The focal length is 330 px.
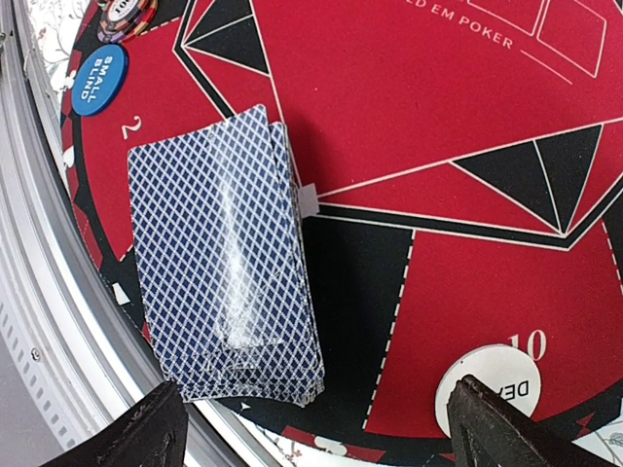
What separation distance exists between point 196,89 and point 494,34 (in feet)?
0.470

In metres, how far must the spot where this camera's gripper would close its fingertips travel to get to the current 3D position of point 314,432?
0.051

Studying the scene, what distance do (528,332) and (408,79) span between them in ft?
0.381

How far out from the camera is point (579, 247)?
0.108 m

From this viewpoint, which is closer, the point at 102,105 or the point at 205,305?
the point at 205,305

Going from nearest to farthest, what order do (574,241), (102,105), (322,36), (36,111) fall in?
(574,241) → (322,36) → (102,105) → (36,111)

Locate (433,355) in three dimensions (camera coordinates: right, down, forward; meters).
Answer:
(0.048, 0.049, 0.120)

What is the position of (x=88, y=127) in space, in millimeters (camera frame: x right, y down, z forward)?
(-135, -62, 160)

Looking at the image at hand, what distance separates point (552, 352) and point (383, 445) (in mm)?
84

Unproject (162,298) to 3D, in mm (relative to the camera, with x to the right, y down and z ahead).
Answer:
(-55, 24, 111)

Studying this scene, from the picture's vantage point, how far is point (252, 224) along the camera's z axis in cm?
11.0

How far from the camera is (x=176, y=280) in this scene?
0.369 feet

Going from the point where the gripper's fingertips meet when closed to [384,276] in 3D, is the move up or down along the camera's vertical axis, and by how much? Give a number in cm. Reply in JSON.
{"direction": "up", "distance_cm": 3.5}

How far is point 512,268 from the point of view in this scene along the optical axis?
4.51 inches

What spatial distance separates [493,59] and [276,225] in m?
0.117

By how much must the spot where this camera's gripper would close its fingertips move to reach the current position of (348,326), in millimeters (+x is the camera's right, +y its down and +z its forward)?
(12, -15, 34)

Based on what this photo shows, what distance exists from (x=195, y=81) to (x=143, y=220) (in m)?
0.077

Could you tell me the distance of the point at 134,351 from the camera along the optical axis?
161mm

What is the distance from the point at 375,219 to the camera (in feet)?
0.415

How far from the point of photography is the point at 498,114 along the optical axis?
0.117 m

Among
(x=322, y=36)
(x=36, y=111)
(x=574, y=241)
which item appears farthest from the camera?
(x=36, y=111)

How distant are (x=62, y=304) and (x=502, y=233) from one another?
0.794 feet

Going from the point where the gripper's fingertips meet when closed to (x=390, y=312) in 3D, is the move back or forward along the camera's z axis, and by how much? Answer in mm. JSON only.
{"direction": "forward", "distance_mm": 31}

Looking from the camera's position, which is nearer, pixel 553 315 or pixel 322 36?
pixel 553 315

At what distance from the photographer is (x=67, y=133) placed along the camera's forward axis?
165 mm

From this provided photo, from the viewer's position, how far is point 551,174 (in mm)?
111

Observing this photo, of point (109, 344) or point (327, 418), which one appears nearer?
point (327, 418)
